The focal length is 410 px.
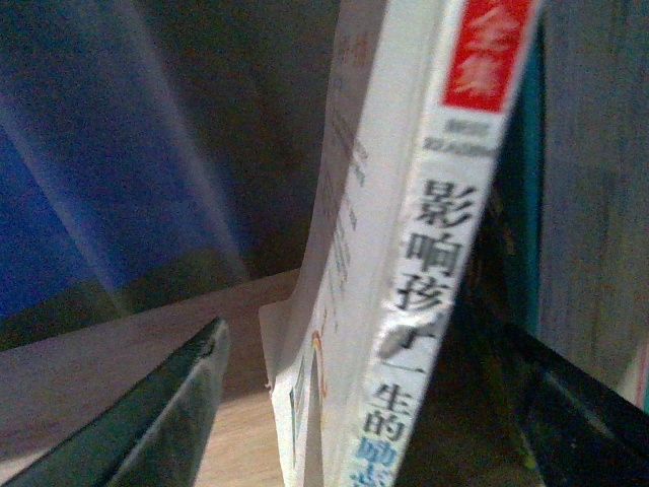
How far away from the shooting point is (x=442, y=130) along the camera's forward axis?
0.178 feet

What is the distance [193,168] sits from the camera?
0.36 meters

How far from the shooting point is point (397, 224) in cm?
5.9

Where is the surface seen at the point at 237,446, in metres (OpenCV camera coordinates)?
(-0.040, 0.092, 0.187)

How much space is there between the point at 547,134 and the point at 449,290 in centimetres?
5.1

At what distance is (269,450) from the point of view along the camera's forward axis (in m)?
0.18

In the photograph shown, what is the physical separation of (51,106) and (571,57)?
1.206 feet

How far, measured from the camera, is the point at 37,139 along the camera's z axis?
329 millimetres

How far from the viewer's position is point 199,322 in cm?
29.8

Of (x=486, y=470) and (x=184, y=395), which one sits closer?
(x=184, y=395)

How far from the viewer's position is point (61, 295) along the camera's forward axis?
1.295 feet

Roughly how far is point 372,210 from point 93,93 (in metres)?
0.34

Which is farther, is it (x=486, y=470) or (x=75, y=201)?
(x=75, y=201)

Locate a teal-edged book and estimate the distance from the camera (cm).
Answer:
[529,152], 9.0 cm

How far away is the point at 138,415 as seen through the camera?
2.62 inches

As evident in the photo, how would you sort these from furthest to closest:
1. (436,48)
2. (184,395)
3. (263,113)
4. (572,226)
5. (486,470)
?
(263,113), (486,470), (572,226), (184,395), (436,48)

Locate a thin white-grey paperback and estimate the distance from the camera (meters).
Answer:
(406, 203), 0.058 meters

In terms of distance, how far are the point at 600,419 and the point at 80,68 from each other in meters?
0.38

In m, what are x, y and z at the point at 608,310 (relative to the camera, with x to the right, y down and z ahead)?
(0.077, 0.017, 0.108)
